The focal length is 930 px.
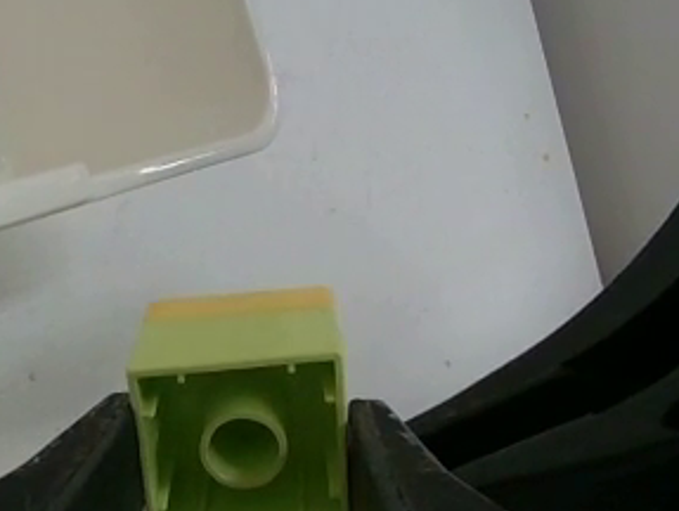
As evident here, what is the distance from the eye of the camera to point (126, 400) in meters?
0.140

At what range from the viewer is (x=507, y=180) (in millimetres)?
533

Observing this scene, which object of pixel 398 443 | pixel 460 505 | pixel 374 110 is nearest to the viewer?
pixel 460 505

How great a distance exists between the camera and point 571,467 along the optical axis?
15.2 centimetres

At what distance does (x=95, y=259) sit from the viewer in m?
0.289

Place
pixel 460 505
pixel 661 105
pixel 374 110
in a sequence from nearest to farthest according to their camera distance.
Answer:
pixel 460 505
pixel 374 110
pixel 661 105

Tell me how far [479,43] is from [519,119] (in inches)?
2.15

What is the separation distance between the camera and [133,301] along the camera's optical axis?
0.298m

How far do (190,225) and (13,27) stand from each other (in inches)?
3.73

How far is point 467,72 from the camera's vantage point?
1.678 ft

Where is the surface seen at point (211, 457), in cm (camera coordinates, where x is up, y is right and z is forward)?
(-3.0, -1.9, 13.5)

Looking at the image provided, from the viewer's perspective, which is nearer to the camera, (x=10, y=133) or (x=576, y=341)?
(x=576, y=341)

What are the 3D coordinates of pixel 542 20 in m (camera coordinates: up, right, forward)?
(0.159, 0.138, 0.647)

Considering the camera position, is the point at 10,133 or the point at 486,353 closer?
the point at 10,133

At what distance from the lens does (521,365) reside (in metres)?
0.185

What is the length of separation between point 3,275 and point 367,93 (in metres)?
0.215

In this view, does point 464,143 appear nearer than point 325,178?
No

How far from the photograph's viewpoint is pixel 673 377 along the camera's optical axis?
0.156 meters

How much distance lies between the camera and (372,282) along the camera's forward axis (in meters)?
0.410

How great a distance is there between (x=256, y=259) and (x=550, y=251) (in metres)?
0.267

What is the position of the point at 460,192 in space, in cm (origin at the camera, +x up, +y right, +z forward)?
(3.2, 6.2, 48.7)

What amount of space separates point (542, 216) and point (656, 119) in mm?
127

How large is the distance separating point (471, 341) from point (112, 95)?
27.5cm
